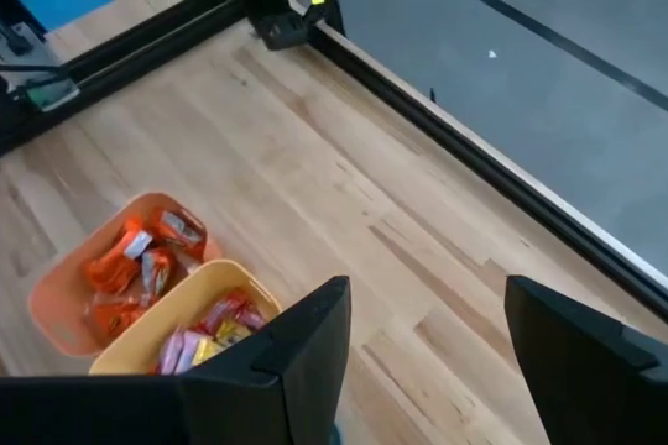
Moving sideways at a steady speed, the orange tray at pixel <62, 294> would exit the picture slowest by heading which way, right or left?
right

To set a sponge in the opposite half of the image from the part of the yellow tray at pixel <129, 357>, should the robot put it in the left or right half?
right

